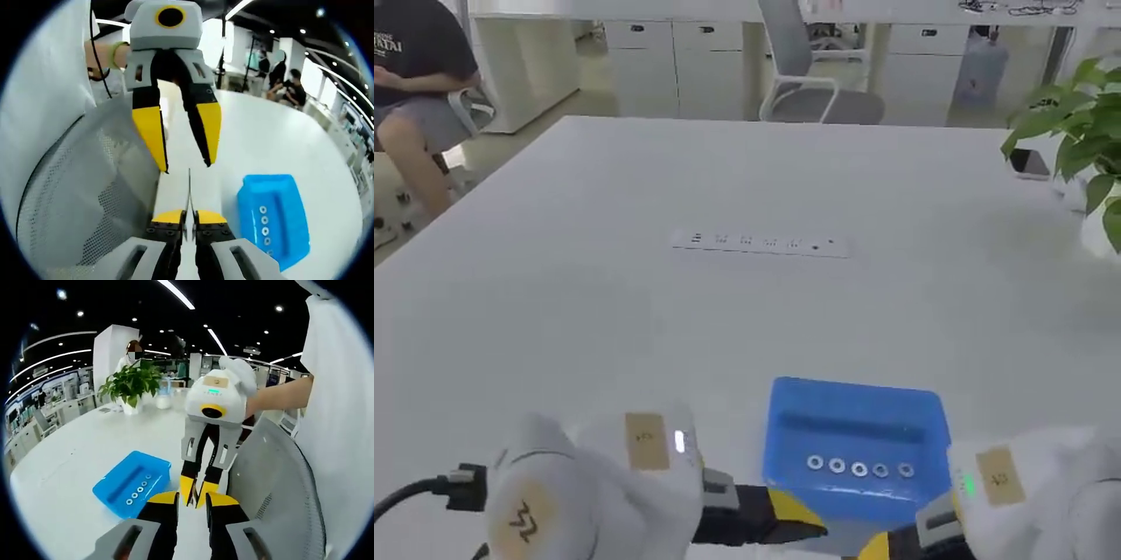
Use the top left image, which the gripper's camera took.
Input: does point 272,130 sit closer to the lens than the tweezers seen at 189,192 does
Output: Nope.
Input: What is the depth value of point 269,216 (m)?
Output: 0.172 m.
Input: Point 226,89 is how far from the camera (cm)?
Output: 253.4 cm.
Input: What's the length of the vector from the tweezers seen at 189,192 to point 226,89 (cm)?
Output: 290.1 cm.
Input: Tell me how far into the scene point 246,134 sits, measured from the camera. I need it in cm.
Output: 35.6 cm.
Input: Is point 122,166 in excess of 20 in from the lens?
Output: Nope.
